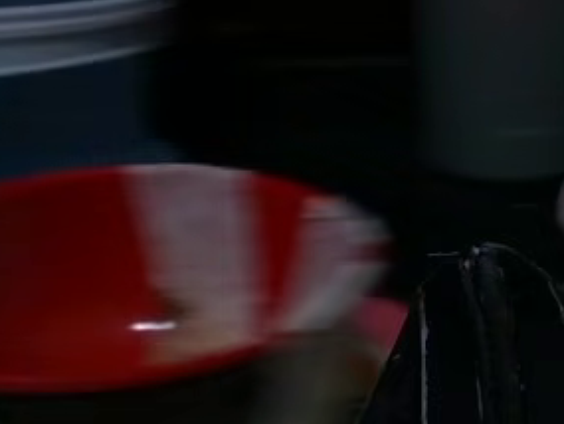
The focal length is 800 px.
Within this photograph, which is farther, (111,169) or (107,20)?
(107,20)

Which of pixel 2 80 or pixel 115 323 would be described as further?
pixel 2 80

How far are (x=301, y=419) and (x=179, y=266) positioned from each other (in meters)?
0.10

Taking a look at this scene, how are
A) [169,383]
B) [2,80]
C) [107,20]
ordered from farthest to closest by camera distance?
[2,80]
[107,20]
[169,383]

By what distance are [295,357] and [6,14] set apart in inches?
7.85

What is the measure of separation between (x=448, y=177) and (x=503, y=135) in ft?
0.14

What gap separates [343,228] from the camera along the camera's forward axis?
226 millimetres

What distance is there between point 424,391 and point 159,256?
0.20 m

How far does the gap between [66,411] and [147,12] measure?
0.24 metres

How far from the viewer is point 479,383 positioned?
0.08 m

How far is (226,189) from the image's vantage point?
265 mm

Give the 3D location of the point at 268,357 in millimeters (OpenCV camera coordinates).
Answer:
(-2, 30, 171)

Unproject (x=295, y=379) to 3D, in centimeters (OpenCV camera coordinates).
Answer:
(0.4, 3.7, 18.3)

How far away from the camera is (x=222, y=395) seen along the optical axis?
169 mm

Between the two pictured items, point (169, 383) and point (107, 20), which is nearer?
point (169, 383)

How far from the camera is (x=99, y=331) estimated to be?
27.1cm

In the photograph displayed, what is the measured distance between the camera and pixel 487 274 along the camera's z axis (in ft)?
0.32

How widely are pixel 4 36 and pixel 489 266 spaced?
259 mm

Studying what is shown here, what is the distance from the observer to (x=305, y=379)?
0.615 ft

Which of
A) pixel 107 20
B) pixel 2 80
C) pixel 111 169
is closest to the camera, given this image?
pixel 111 169

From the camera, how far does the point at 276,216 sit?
0.26 metres

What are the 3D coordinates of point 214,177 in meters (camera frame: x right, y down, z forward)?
(-0.021, -0.012, 0.266)

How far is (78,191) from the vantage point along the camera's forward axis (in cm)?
26.6
